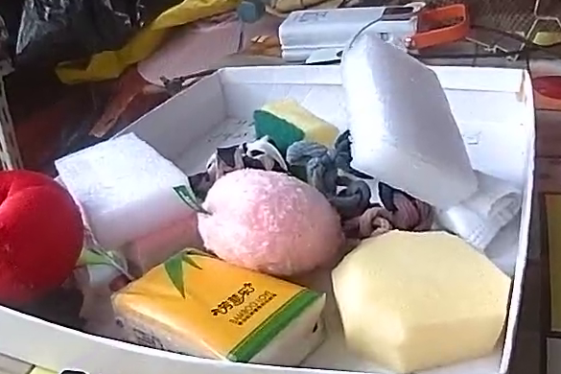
**Question:** Imagine someone sliding the yellow hexagonal sponge at pixel 419,298 over to the yellow tissue pack at pixel 217,308. Right or left, in the image?
**Answer:** left

**Question:** The pink fluffy ball at pixel 270,222 is where the green-yellow sponge at pixel 293,119 needs to go. Does it have to move closer to the camera or farther from the camera?
**Answer:** closer

**Question:** Along the camera's depth axis, is the green-yellow sponge at pixel 293,119 closer or farther than the yellow hexagonal sponge at pixel 419,298?
**Answer:** farther

